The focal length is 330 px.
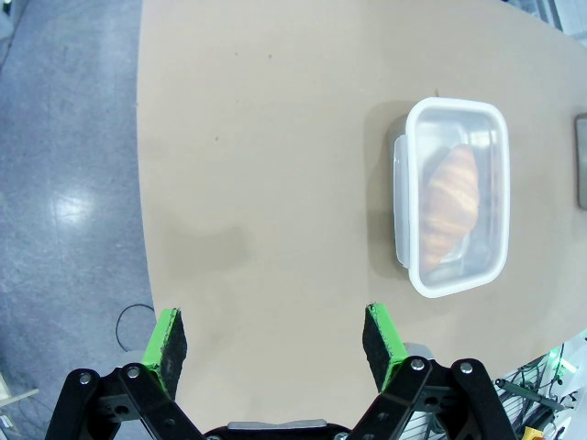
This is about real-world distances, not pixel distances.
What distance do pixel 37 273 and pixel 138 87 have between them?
4.116 feet

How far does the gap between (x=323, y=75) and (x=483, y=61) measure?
0.227 m

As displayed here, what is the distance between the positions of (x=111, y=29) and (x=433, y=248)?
4.341 ft

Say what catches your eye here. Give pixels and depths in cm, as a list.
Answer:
- lidded container (451, 209): 36.1 cm

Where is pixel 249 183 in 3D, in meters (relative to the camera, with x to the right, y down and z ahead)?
(-0.035, -0.042, 0.316)

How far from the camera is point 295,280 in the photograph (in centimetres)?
34.1

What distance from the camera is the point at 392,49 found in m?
0.316

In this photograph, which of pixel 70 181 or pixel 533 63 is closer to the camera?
pixel 533 63

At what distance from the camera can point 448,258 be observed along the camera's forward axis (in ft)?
1.205

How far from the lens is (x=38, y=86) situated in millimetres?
980

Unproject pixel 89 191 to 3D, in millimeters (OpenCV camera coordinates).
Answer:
(-736, -135, 1093)

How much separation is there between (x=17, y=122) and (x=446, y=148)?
1459 mm

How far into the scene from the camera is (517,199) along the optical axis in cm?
38.0

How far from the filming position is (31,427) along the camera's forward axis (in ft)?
3.945

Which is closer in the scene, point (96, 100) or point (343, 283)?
point (343, 283)

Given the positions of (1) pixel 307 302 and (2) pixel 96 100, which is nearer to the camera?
(1) pixel 307 302

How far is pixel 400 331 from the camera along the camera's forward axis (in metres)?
0.376

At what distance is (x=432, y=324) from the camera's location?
38.5cm
